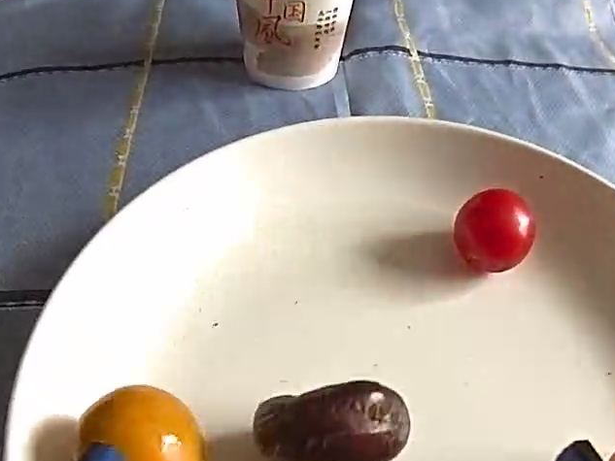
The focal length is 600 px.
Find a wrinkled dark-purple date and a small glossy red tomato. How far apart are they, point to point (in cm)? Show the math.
Wrinkled dark-purple date: pixel (328, 436), depth ≈ 16.0 cm
Small glossy red tomato: pixel (493, 227), depth ≈ 21.6 cm
Offset in the image plane ≈ 8.7 cm
Depth offset = 21.6 − 16.0 = 5.6 cm
Straight-line distance = √(offset in the image plane² + depth offset²) = √(8.7² + 5.6²) = 10.3 cm
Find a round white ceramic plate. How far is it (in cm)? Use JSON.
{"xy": [251, 197], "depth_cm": 22.3}
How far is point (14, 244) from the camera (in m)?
0.230
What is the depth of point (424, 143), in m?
0.241
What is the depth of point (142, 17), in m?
0.339
